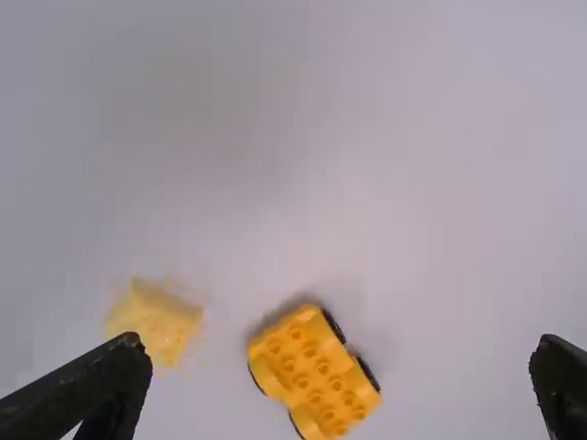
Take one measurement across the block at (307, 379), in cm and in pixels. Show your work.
True size ≈ 5.3 cm
Opposite edges: (279, 400), (347, 351)
Size in pixels = sqrt((347 - 279)^2 + (400 - 351)^2) = 84 px
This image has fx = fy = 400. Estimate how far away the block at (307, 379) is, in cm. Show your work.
Depth = focal length * true size / size in pixels = 400 * 5.3 / 84 = 25.2 cm
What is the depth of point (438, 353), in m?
0.306
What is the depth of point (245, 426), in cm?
28.0
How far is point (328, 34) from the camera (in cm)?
23.1
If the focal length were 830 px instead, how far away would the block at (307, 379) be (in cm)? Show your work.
Depth = focal length * true size / size in pixels = 830 * 5.3 / 84 = 52.4 cm
